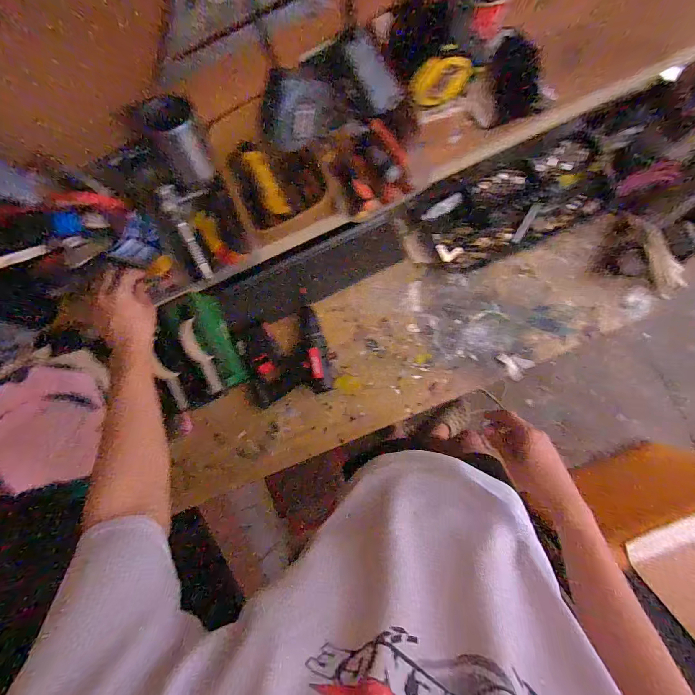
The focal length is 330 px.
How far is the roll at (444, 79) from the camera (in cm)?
30.4
